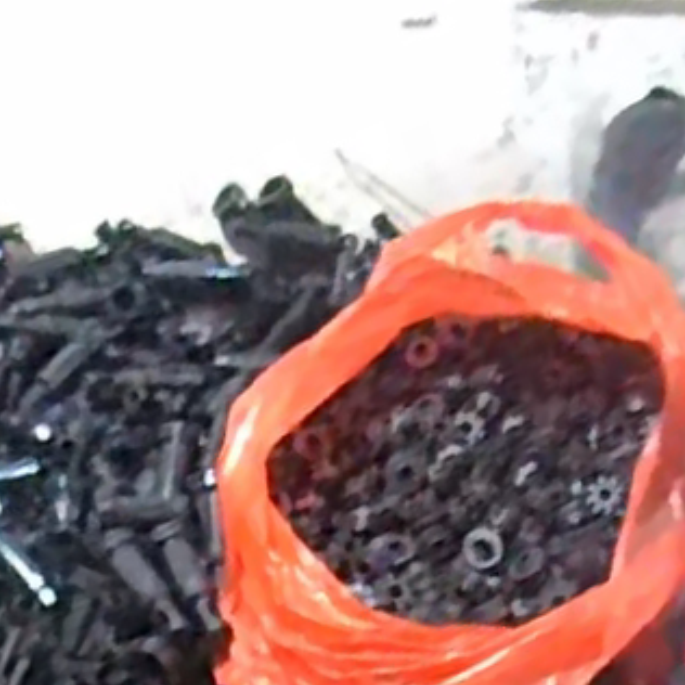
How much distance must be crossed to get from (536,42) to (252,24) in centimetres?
17.7

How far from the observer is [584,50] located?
87.1cm

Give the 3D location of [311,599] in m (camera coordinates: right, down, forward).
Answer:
(-0.014, 0.109, 0.567)

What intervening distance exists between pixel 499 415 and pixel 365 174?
0.863 feet

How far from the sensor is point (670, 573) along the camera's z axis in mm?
580

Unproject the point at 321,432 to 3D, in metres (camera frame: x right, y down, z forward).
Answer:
(-0.010, 0.046, 0.688)

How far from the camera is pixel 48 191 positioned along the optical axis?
2.933 feet

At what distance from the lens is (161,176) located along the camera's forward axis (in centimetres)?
89.6

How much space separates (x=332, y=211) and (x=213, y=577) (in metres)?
0.337

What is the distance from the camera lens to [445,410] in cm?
69.3

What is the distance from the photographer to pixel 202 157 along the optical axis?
0.891 metres

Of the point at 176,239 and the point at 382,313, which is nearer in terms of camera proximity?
the point at 382,313

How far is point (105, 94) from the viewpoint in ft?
2.861

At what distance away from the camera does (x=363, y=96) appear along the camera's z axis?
87.6 centimetres

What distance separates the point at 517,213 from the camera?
691mm

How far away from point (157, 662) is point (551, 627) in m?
0.183

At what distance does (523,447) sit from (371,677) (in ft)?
0.515

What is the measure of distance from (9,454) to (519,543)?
0.303 metres

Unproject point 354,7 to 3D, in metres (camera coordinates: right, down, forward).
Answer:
(0.009, -0.202, 0.850)
